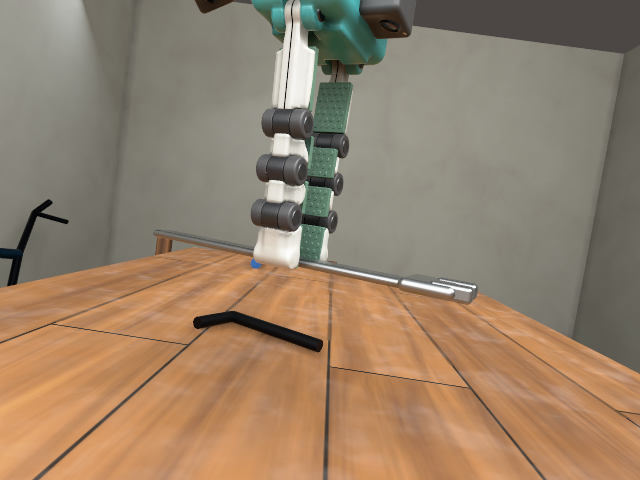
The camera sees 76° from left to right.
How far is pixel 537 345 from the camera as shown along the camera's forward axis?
1.718 ft

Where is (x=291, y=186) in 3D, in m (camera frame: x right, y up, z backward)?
(-0.015, 0.028, -0.213)

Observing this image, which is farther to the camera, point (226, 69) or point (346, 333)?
point (226, 69)

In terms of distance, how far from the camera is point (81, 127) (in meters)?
2.412

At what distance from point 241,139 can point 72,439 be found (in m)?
2.774

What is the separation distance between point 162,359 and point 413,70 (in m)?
2.846

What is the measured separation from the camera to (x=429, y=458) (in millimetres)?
227

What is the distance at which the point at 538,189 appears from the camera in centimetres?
277.7

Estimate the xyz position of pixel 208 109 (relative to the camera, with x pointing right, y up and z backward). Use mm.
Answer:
(-769, 900, -2819)

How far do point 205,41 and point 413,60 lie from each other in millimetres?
1422

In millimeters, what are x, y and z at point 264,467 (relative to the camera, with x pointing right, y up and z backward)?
(-27, -110, -198)

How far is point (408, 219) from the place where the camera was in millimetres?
2816

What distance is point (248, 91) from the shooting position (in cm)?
280.3

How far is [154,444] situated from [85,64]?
2.748m

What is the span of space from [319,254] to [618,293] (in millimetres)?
2847

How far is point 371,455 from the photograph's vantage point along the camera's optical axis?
221 millimetres

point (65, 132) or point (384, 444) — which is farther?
point (65, 132)

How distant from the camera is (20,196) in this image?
2023 mm

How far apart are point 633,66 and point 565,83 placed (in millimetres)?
383

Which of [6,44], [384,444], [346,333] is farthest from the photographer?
[6,44]

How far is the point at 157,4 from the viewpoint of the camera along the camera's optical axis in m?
2.791

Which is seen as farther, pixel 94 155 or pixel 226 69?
pixel 226 69

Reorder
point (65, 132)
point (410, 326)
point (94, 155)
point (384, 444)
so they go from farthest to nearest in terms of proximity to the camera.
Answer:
point (94, 155), point (65, 132), point (410, 326), point (384, 444)
